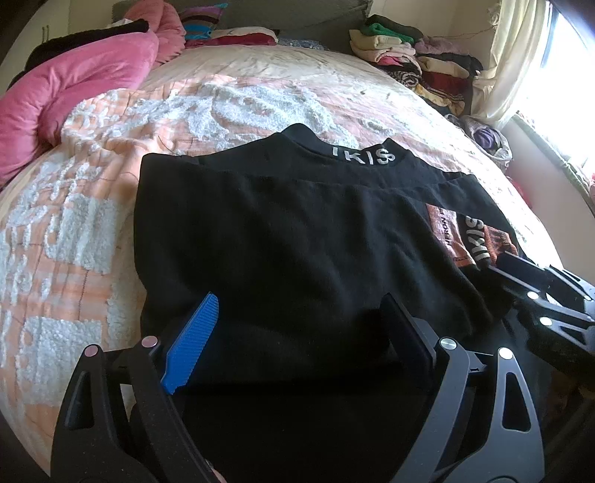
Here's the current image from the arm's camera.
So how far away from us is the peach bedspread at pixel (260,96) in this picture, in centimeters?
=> Estimated at 33.7 centimeters.
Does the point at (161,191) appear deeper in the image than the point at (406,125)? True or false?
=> False
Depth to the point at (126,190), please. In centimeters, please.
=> It's about 15.3 centimeters away.
